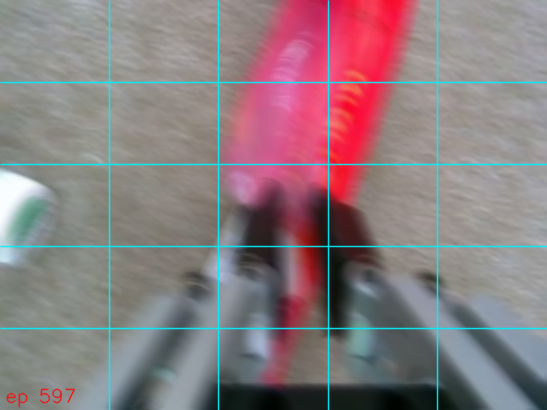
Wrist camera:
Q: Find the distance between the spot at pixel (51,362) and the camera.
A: 16.4 centimeters
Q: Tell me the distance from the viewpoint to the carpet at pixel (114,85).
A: 16.1 centimeters
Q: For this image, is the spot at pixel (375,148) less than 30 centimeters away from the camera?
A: yep
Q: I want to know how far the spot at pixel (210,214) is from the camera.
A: 16.5 centimeters
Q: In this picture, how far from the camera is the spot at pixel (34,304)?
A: 16.3 centimeters
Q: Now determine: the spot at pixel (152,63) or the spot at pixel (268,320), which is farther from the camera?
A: the spot at pixel (152,63)
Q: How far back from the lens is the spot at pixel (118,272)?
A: 16.4 centimeters
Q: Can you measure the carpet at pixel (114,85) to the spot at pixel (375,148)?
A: 15.6 centimeters
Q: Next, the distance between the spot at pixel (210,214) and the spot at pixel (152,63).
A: 7.4 centimeters
